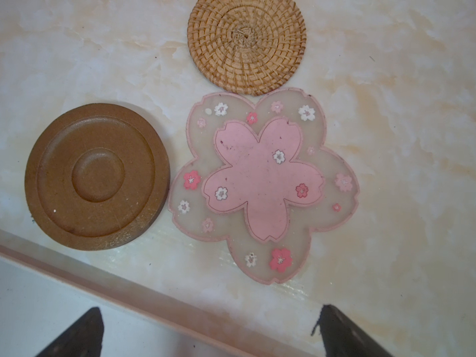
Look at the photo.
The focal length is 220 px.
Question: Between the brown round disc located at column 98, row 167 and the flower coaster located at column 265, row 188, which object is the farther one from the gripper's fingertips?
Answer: the brown round disc

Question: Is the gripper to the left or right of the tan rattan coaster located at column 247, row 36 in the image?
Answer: left

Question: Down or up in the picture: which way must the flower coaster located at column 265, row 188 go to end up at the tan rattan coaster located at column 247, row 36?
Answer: up

